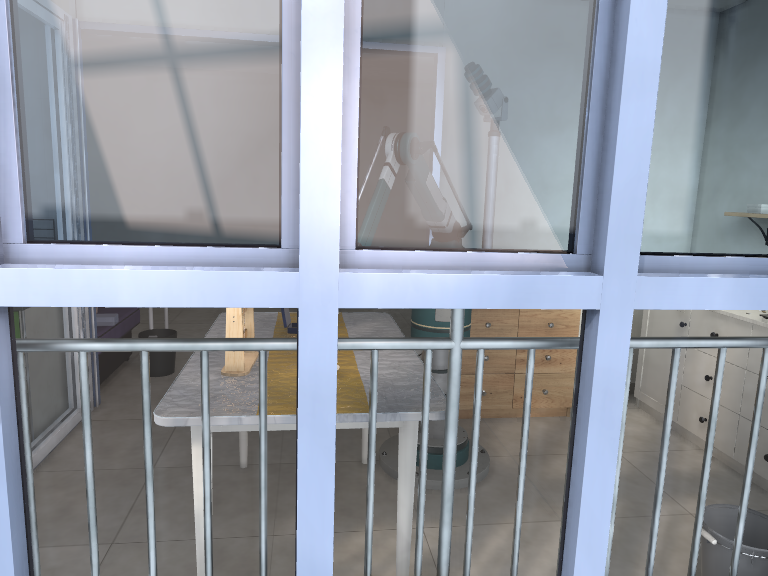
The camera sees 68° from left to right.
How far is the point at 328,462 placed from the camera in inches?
51.15

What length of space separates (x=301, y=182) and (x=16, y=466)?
0.889 meters

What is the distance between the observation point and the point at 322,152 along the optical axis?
1.180 meters

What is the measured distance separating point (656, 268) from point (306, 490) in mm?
1000

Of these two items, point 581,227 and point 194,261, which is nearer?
point 194,261

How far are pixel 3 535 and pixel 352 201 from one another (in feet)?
3.449

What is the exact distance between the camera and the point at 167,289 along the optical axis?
1185 mm

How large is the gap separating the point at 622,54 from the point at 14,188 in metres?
1.327

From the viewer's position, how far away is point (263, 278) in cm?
120.8

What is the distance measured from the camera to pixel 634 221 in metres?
1.301

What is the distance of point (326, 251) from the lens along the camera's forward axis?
1216 mm

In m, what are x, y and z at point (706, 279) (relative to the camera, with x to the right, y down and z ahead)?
(0.772, -0.020, 1.353)

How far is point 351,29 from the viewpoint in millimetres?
1204

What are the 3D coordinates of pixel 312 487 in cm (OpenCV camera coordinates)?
(-16.5, 46.1, 130.4)

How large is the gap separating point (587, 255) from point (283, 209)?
72.9 cm

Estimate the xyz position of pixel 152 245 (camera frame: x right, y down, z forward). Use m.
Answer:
(-0.507, -0.093, 1.238)

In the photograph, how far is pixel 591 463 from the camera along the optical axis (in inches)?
54.90

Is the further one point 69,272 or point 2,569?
point 2,569

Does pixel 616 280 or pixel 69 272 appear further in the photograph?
pixel 616 280

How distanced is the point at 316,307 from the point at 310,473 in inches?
15.33

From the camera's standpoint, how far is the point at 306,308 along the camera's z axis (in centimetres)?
123.1
